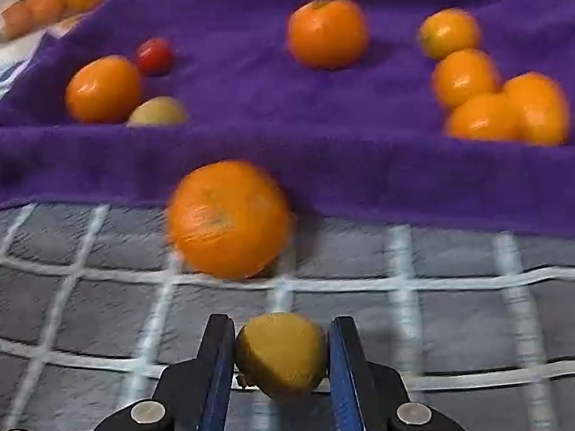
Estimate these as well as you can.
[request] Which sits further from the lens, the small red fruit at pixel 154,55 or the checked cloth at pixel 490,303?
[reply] small red fruit
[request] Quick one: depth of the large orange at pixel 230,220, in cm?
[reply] 14.1
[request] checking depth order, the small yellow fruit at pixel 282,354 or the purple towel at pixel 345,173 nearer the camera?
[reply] small yellow fruit
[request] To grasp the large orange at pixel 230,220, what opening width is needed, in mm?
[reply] 41
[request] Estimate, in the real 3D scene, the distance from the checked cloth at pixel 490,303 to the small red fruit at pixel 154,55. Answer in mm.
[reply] 223
